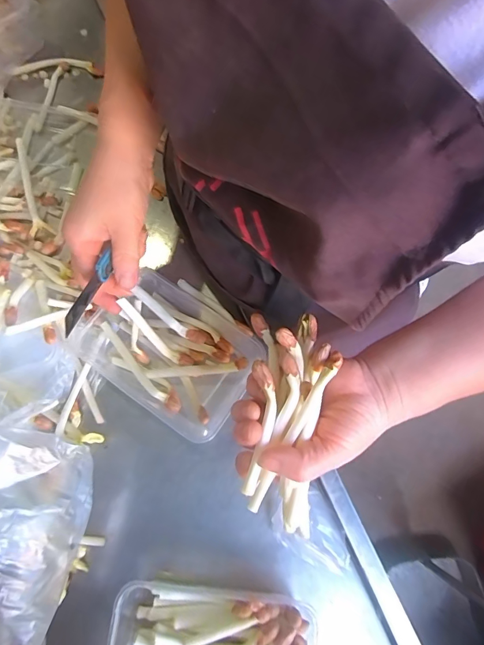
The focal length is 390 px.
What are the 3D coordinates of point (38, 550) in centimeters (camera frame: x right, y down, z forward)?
(-14.5, 16.2, 28.4)

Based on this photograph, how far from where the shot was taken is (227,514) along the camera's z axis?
371 mm

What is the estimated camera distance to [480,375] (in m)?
0.265

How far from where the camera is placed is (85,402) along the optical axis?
40.0 cm

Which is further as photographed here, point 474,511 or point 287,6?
point 474,511

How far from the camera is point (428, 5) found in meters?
0.118

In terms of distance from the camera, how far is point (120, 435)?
393 millimetres

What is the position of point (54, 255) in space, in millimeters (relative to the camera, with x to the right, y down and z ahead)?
(-214, -76, 438)

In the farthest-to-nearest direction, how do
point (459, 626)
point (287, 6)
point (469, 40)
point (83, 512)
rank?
point (459, 626), point (83, 512), point (287, 6), point (469, 40)

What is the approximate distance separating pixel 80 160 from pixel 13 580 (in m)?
0.427

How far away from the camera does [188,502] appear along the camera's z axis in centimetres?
37.2

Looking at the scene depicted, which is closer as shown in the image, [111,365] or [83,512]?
[83,512]

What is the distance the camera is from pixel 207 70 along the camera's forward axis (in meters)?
0.177

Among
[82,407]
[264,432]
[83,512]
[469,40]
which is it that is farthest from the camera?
[82,407]

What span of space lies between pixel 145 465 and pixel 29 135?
0.417 meters

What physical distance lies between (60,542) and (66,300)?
0.768 feet

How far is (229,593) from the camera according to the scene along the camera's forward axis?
0.325m

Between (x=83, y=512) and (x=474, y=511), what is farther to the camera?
(x=474, y=511)

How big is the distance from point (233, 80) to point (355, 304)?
0.121 m

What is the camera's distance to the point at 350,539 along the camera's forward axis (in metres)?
0.361

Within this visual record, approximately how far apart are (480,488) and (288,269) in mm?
1250

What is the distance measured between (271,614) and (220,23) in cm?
39.9

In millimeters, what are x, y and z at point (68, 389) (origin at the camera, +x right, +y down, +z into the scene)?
(-176, 68, 397)
